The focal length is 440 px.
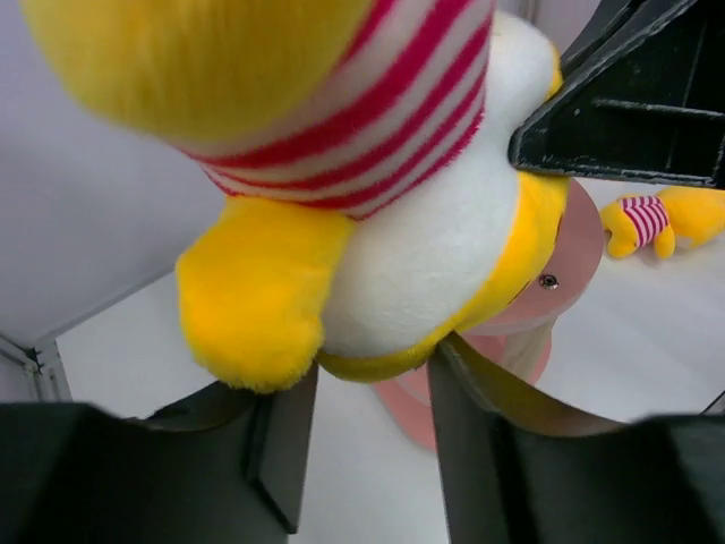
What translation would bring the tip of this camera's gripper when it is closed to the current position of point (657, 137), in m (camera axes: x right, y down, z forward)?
(0.103, -0.068, 0.008)

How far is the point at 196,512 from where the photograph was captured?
0.07 m

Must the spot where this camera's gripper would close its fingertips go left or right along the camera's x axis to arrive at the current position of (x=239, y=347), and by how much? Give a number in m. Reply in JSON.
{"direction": "left", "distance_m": 0.025}

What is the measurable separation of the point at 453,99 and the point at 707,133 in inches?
4.59

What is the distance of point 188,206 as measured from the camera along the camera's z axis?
0.78 metres

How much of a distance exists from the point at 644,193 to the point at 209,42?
916mm

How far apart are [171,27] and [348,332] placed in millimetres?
85

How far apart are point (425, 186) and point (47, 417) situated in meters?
0.10

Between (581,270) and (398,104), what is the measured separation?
25.9 centimetres

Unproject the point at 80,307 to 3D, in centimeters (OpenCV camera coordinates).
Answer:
(-50.9, 6.2, 77.6)

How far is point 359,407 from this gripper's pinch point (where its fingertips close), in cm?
50.8

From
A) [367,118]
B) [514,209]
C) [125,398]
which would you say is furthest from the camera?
[125,398]

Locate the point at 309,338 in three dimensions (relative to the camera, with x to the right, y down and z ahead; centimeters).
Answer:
(-1.2, 1.4, 9.3)

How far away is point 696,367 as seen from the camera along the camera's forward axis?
2.012 feet

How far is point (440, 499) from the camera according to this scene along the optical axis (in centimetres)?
54.7

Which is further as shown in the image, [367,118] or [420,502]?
[420,502]

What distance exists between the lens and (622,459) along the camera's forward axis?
43 millimetres

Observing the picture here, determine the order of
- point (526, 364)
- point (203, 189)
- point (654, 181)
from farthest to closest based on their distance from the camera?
point (203, 189)
point (526, 364)
point (654, 181)

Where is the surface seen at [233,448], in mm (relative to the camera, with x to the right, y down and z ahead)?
(-23, 30, 76)

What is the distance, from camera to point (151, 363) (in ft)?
2.32

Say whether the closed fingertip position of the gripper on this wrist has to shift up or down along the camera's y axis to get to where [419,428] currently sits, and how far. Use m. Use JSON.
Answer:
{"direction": "down", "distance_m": 0.187}

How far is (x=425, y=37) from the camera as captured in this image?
0.08 m

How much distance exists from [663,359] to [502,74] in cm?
65.4

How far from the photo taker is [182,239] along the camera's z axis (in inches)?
32.13

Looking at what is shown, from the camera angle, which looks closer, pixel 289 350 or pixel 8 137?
pixel 289 350

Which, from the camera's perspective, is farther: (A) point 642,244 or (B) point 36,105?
(A) point 642,244

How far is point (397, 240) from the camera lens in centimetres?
11.7
